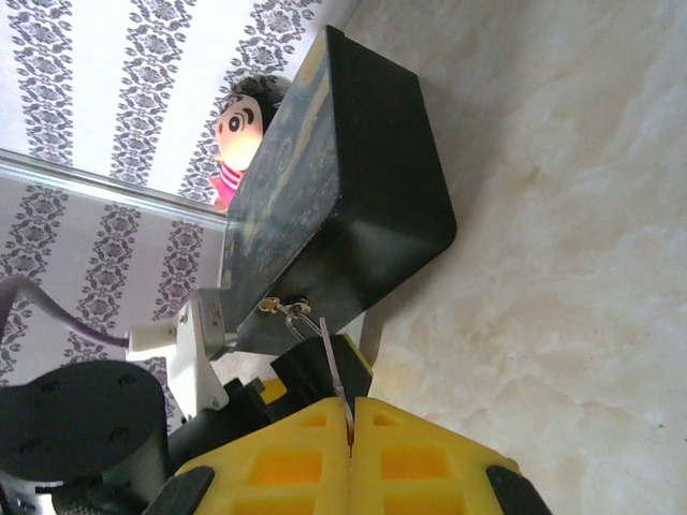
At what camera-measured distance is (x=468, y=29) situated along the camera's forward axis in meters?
0.298

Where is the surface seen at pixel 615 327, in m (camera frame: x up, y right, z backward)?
(-0.027, 0.110, -0.169)

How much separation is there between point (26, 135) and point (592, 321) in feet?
3.001

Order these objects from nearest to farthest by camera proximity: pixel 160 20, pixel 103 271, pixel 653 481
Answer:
pixel 653 481, pixel 160 20, pixel 103 271

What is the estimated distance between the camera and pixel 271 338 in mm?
340

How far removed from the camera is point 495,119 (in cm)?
25.6

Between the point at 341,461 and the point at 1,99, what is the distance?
0.868 meters

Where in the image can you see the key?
(331,352)

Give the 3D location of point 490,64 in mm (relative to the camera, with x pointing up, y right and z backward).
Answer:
(127, 94, -270)

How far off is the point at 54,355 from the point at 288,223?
69.0cm

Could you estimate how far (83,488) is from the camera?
0.138 metres

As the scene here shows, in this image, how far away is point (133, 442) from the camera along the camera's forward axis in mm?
149

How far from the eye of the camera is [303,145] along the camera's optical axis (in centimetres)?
28.8

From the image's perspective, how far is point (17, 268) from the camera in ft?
2.478

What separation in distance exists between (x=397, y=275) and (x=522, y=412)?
11.9 centimetres

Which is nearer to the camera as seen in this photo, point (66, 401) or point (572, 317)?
point (66, 401)

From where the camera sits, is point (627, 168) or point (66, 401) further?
point (627, 168)

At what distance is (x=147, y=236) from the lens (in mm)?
894
